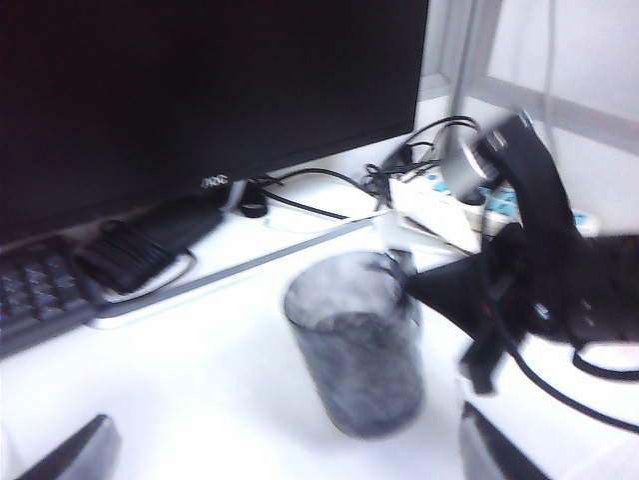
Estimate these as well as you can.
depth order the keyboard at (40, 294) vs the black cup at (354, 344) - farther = keyboard
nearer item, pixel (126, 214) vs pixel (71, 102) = pixel (71, 102)
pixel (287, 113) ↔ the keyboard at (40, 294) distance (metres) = 0.28
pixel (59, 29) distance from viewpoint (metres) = 0.31
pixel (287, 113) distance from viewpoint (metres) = 0.45
